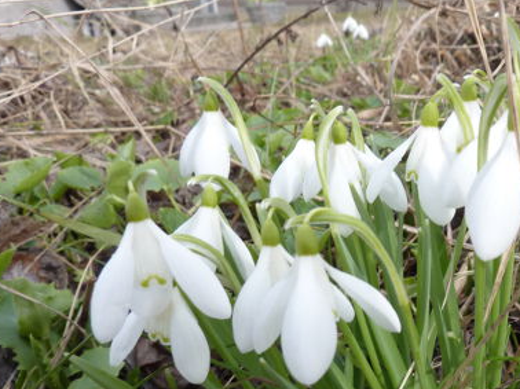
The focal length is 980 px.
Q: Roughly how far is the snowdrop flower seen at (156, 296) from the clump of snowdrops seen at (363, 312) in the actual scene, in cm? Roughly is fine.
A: I get 6 centimeters.
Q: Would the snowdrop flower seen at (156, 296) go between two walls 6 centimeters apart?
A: Yes.
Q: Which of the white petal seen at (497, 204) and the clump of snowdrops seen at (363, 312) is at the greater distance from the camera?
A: The clump of snowdrops sits farther back.
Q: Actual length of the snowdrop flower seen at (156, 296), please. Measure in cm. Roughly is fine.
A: I make the snowdrop flower seen at (156, 296) about 4 centimeters.
